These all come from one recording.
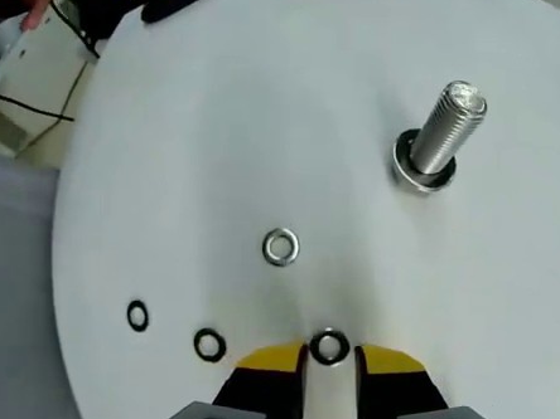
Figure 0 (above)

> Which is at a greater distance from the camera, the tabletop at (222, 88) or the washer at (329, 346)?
the tabletop
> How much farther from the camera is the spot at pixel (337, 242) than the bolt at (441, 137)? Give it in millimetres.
39mm
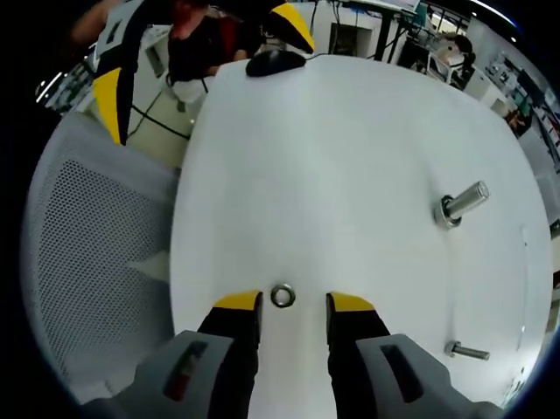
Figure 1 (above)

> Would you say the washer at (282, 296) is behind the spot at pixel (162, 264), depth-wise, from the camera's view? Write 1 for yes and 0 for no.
0
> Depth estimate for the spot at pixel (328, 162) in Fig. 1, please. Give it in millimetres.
173mm
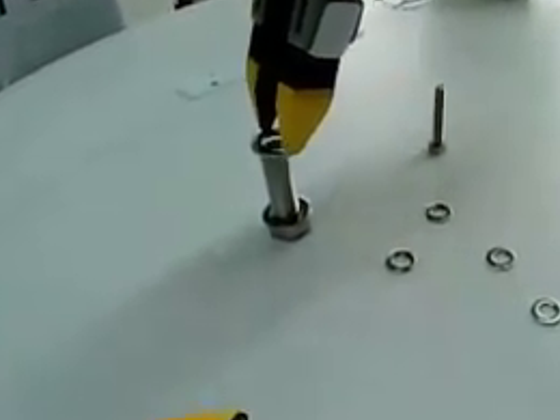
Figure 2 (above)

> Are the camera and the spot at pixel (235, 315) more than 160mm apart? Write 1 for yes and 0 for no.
1
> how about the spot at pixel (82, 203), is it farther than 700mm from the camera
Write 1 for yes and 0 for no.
0
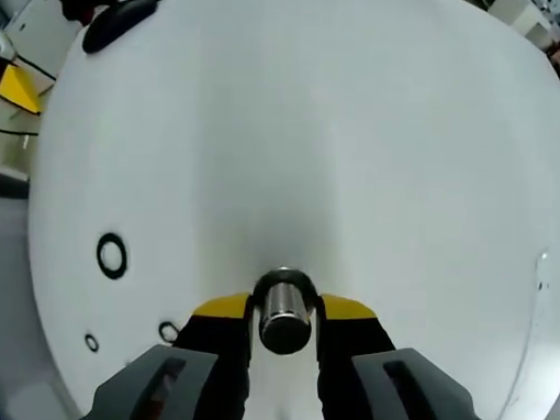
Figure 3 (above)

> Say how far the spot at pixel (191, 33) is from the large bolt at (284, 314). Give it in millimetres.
237mm
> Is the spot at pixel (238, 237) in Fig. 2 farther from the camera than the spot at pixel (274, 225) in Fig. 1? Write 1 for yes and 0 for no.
1
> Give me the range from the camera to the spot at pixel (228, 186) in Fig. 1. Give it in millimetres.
167mm
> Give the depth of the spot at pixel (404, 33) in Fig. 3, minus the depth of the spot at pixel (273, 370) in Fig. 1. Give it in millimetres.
58mm
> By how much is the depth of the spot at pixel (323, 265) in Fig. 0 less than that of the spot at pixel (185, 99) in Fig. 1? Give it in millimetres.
573mm
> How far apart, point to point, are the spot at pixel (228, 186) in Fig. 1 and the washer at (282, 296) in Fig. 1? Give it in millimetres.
109mm
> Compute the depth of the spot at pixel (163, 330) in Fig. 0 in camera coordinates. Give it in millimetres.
131mm
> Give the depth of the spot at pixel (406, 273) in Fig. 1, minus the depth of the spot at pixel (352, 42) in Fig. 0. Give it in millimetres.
-48mm
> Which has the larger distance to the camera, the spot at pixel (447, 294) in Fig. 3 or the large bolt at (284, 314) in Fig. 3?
the spot at pixel (447, 294) in Fig. 3
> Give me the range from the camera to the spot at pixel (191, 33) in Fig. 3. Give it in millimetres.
163mm
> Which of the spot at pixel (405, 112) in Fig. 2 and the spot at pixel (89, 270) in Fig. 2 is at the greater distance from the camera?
the spot at pixel (405, 112) in Fig. 2
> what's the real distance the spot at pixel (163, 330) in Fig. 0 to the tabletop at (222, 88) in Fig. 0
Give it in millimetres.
162mm
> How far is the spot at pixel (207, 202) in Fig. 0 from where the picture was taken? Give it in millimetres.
150mm
